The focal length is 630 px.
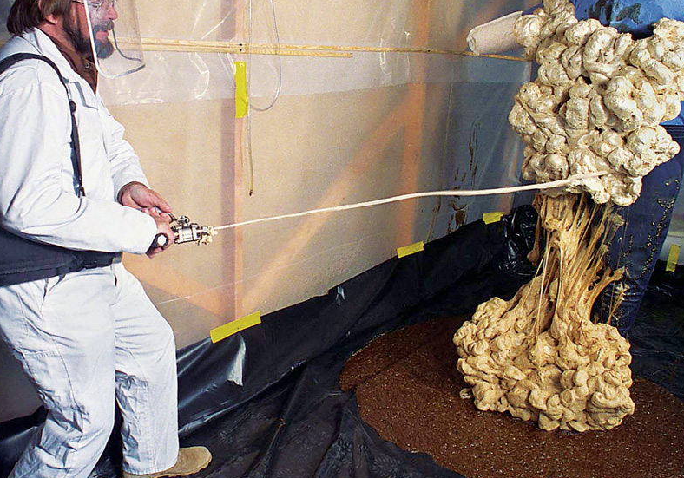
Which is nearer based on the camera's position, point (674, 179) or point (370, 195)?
point (674, 179)

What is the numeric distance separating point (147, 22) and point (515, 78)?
2656 millimetres

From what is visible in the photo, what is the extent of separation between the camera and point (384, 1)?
2814mm

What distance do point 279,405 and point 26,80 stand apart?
147 centimetres

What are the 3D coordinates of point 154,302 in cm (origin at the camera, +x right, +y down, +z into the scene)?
(-69, 23, 231)

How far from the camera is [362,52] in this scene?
9.06 ft

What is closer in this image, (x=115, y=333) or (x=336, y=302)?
(x=115, y=333)

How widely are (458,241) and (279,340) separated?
1452 millimetres

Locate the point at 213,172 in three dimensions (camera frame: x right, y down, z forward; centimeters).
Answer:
(-48, -25, 236)

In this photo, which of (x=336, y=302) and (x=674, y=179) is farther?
(x=336, y=302)

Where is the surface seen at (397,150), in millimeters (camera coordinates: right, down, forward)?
(277, -448, 3187)

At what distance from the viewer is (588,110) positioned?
6.32ft

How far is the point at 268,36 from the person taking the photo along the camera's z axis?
234 cm

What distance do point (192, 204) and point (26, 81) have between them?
1.06 metres

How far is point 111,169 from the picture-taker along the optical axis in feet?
5.62

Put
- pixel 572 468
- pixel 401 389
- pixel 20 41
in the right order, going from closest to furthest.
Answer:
pixel 20 41
pixel 572 468
pixel 401 389

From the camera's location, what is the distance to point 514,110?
2098 millimetres

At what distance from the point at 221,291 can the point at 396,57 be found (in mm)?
1365

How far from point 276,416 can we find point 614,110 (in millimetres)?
1503

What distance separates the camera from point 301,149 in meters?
2.64

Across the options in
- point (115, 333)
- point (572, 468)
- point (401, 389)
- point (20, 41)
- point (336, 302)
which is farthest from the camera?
point (336, 302)

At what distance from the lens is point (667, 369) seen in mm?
2706

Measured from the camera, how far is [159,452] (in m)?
1.91
